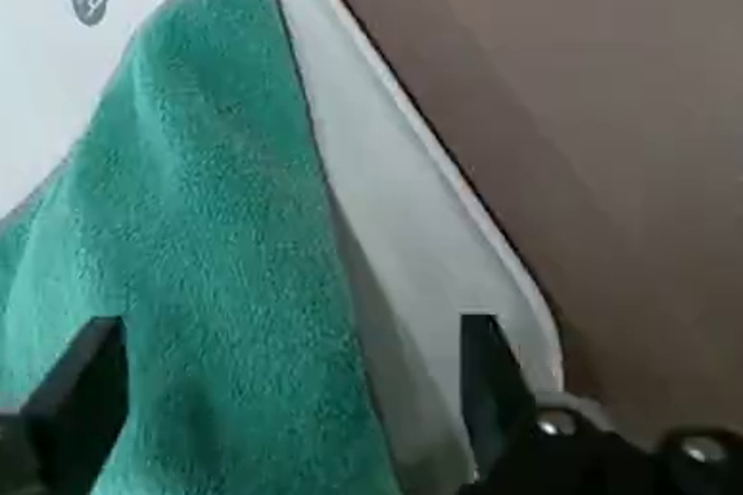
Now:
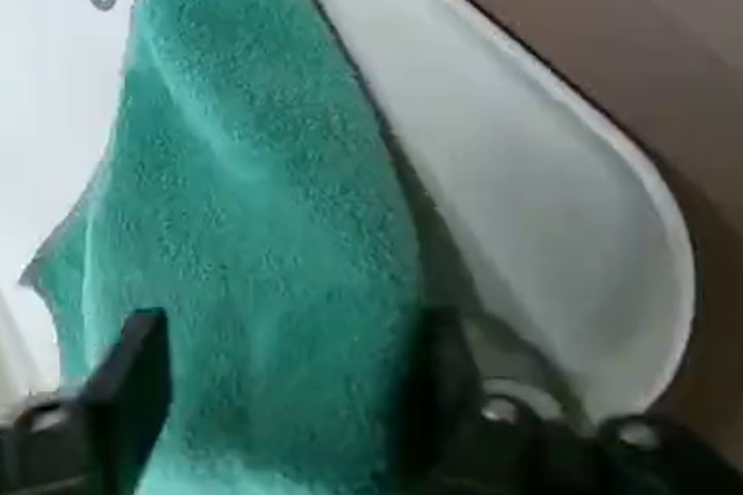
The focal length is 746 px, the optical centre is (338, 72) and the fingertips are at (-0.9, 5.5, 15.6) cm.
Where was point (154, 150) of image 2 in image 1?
[119, 175]
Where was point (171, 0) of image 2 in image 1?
[170, 43]
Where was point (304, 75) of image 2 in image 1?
[277, 151]
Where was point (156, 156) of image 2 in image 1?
[120, 181]
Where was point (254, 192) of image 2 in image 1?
[217, 242]
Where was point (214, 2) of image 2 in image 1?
[209, 58]
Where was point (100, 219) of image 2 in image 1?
[47, 227]
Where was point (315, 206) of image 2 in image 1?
[276, 270]
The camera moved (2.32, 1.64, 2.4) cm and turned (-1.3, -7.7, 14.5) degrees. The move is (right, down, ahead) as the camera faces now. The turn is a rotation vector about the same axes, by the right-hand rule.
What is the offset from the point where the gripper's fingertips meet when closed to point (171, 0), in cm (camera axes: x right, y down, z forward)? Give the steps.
In image 1: (170, 43)
Lens distortion: small
With the camera's turn undone = (170, 43) rotated by (1.3, 7.7, -14.5) degrees = (268, 57)
Disparity in x = 268 − 171 = 97 px
Pixels from centre = 268 − 338 = -70 px
Depth = (focal length × move right − pixels from centre × move ahead) ÷ disparity = (746 × 2.32 − (-70) × 2.4) ÷ 97 = (1730.72 − (-168)) ÷ 97 = 1898.72 ÷ 97 = 19.6 cm
Right of the camera = (x − centre x) × depth ÷ focal length = (171 − 338) × 19.6 ÷ 746 = -4.4 cm
Down from the camera = (y − centre y) × depth ÷ focal length = (0 − 72) × 19.6 ÷ 746 = -1.9 cm
Offset = (right, down, depth) − fingertips = (-4.4, -1.9, 19.6) − (-0.9, 5.5, 15.6) = (-3.5, -7.4, 4.0) cm
If I closed now, would that point be between the fingertips? no
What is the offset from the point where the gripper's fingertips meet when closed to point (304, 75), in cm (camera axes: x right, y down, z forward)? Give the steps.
In image 1: (277, 151)
Lens distortion: small
With the camera's turn undone = (277, 151) rotated by (1.3, 7.7, -14.5) degrees = (396, 134)
Disparity in x = 396 − 304 = 92 px
Pixels from centre = 396 − 338 = 58 px
Depth = (focal length × move right − pixels from centre × move ahead) ÷ disparity = (746 × 2.32 − 58 × 2.4) ÷ 92 = (1730.72 − 139.2) ÷ 92 = 1591.52 ÷ 92 = 17.3 cm
Right of the camera = (x − centre x) × depth ÷ focal length = (304 − 338) × 17.3 ÷ 746 = -0.8 cm
Down from the camera = (y − centre y) × depth ÷ focal length = (75 − 72) × 17.3 ÷ 746 = 0.1 cm
Offset = (right, down, depth) − fingertips = (-0.8, 0.1, 17.3) − (-0.9, 5.5, 15.6) = (0.1, -5.4, 1.7) cm
If I closed now, would that point be between the fingertips? no
